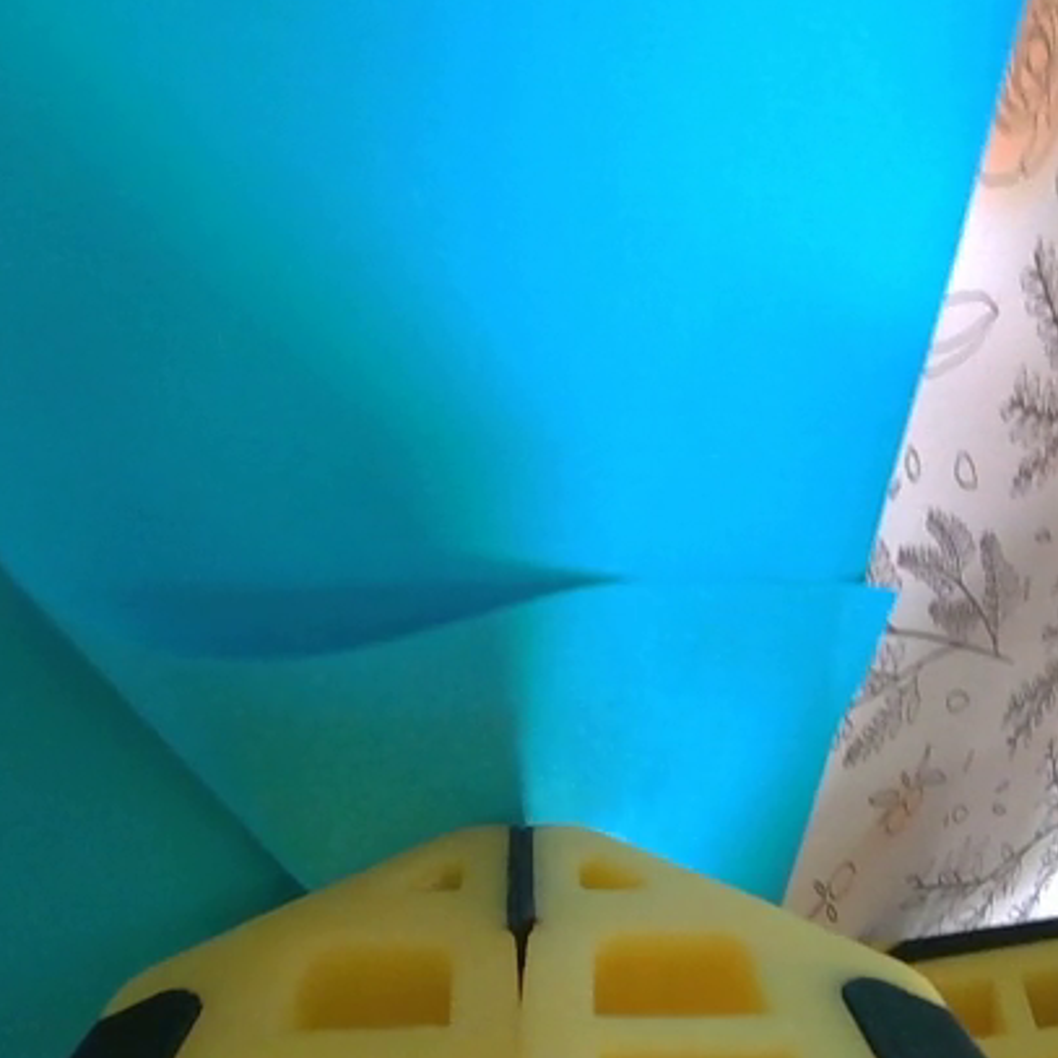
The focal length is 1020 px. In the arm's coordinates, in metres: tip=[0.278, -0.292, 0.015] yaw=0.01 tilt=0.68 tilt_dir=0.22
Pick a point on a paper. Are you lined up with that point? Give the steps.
Paper: at (492, 266)
Where the gripper would land if lowered vertically: (506, 860)
Error right in the picture ≈ -0.001 m
Error up in the picture ≈ 0.055 m
Picture right, in the arm's axes = (cos(yaw), sin(yaw)) = (cos(0.01), sin(0.01)) = (1.000, 0.010)
Picture up, in the arm's axes = (-sin(yaw), cos(yaw)) = (-0.010, 1.000)
Move = error right × picture right + error up × picture up = -0.001 × (1.000, 0.010) + 0.055 × (-0.010, 1.000) = (-0.002, 0.055) m
Goal = tip + move = (0.278, -0.292) + (-0.002, 0.055) = (0.276, -0.237) m
Length of the move = √((-0.002)² + 0.055²) = 0.055 m
Lined up (within 0.02 m)? 0.055 ≥ 0.02, so no
